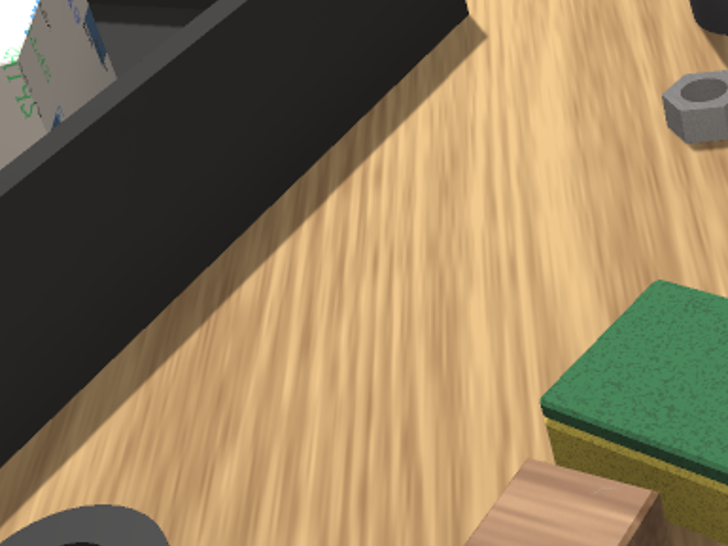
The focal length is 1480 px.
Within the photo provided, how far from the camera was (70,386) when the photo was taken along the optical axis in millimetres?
485

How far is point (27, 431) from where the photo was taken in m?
0.473

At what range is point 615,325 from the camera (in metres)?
0.399

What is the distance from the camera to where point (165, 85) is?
1.638 ft

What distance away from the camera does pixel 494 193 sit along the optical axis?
20.54 inches

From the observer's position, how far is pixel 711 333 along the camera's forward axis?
1.267 ft
